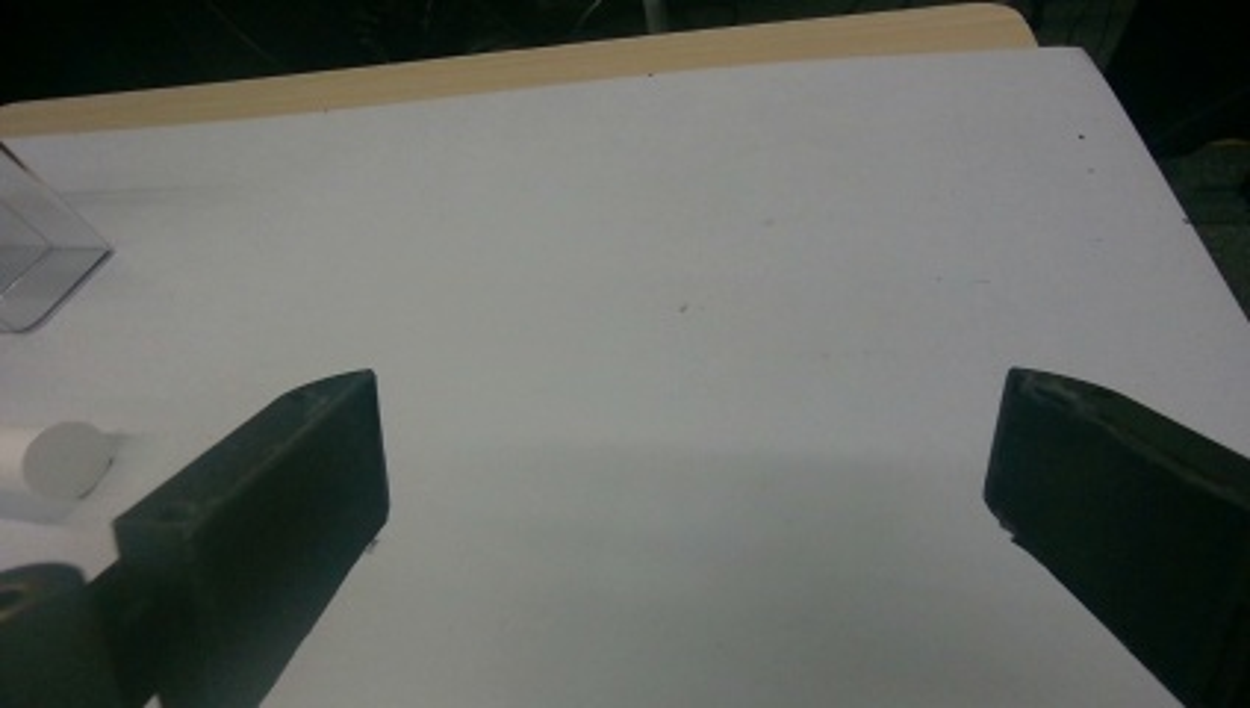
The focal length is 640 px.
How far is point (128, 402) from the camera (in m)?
0.251
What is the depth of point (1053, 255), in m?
0.214
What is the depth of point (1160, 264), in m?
0.204
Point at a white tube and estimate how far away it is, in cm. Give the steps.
Location: (57, 455)
Edges: (57, 426), (57, 497)
Apparent size = 497 - 426 = 71 px
Real size ≈ 2.4 cm
Depth = focal length * real size / apparent size = 640 * 2.4 / 71 = 21.6 cm
